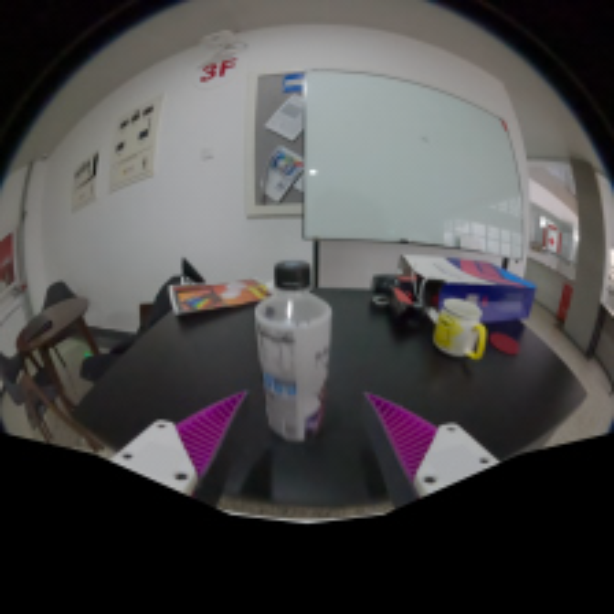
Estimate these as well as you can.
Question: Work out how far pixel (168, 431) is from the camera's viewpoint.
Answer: 8.5 cm.

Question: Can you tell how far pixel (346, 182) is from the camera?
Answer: 87.3 cm.

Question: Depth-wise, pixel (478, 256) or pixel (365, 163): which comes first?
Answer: Pixel (365, 163).

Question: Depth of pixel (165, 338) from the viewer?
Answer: 43.5 cm.

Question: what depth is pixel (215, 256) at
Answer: 145.4 cm.

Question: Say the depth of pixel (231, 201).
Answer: 131.0 cm.

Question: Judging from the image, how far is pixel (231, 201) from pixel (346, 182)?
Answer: 77.0 cm.

